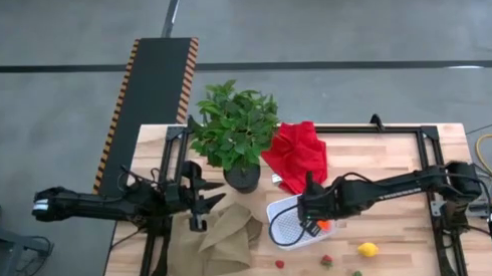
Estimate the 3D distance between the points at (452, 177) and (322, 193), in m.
0.317
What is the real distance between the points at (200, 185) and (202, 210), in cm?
6.4
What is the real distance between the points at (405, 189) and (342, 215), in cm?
14.9
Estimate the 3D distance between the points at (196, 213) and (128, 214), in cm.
18.9
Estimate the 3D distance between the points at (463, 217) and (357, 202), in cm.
36.5
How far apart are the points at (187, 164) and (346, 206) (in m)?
0.423
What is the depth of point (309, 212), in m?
0.764
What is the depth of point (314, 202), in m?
0.758
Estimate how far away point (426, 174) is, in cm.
67.5
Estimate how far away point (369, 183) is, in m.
0.721
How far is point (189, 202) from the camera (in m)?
0.819
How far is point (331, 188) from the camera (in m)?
0.778
